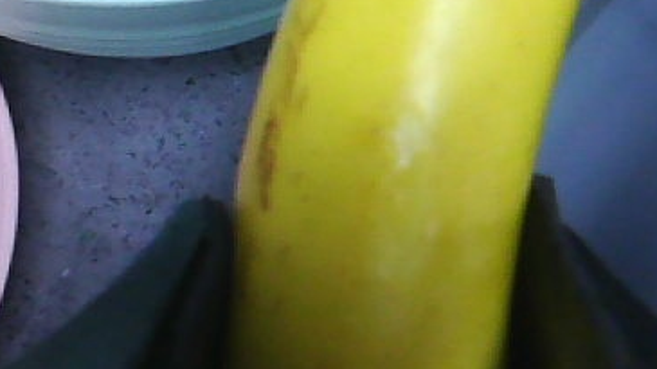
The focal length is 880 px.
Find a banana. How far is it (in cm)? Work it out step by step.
Pixel: (422, 99)
Opposite edges: (265, 73), (540, 138)
Span in pixels = √((540 − 265)² + (138 − 73)²) = 283 px
Real span ≈ 3.6 cm
Distance from the camera = focal length × real span ÷ span in pixels = 880 × 3.6 ÷ 283 = 11.2 cm
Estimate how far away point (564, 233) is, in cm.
10.9
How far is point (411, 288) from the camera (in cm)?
10.2
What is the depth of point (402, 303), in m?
0.101
